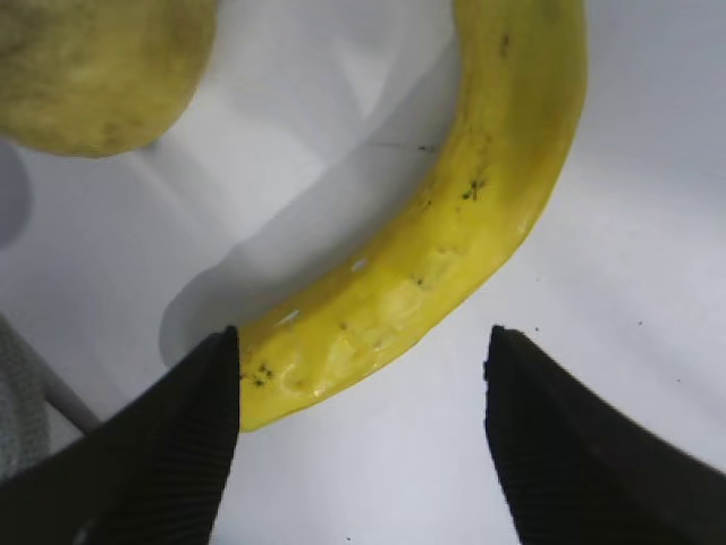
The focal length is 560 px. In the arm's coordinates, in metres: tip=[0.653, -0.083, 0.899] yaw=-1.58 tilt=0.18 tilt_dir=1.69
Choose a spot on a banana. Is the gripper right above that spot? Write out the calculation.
Banana: at (454, 227)
Spot straight below the gripper: (385, 271)
Gap right in the picture ~ 0.019 m
Gap up in the picture ~ 0.015 m
Picture right, in the arm's axes = (cos(yaw), sin(yaw)) = (cos(-1.58), sin(-1.58)) = (-0.009, -1.000)
Picture up, in the arm's axes = (-sin(yaw), cos(yaw)) = (1.000, -0.009)
Move = gap right * picture right + gap up * picture up = 0.019 * (-0.009, -1.000) + 0.015 * (1.000, -0.009) = (0.015, -0.019) m
Target = tip + move = (0.653, -0.083) + (0.015, -0.019) = (0.668, -0.102) m
Length of the move = sqrt(0.015**2 + (-0.019)**2) = 0.024 m
Lined up (within 0.02 m)? 0.024 >= 0.02, so no
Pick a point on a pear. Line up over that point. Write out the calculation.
Pear: at (103, 68)
Spot straight below the gripper: (385, 271)
Gap right in the picture ~ -0.066 m
Gap up in the picture ~ 0.056 m
Picture right, in the arm's axes = (cos(yaw), sin(yaw)) = (cos(-1.58), sin(-1.58)) = (-0.009, -1.000)
Picture up, in the arm's axes = (-sin(yaw), cos(yaw)) = (1.000, -0.009)
Move = gap right * picture right + gap up * picture up = -0.066 * (-0.009, -1.000) + 0.056 * (1.000, -0.009) = (0.057, 0.065) m
Target = tip + move = (0.653, -0.083) + (0.057, 0.065) = (0.710, -0.018) m
Length of the move = sqrt(0.057**2 + 0.065**2) = 0.086 m
Lined up before moving (within 0.02 m)? 0.086 >= 0.02, so no
